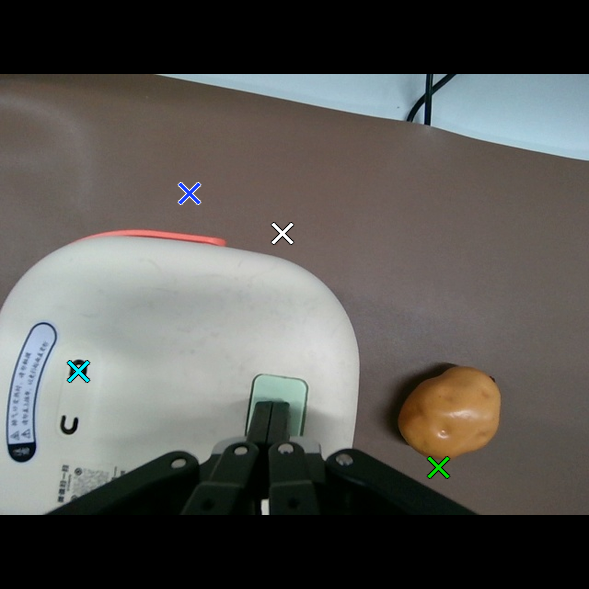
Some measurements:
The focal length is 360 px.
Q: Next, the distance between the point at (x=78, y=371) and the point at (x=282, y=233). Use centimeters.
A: 23.2 cm.
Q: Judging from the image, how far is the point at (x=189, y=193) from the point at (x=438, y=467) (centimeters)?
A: 36.3 cm.
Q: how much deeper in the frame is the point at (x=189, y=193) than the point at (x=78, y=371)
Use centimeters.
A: 19.8 cm.
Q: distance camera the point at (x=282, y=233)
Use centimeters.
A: 35.6 cm.
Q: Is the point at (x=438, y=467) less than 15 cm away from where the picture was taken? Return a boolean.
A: False
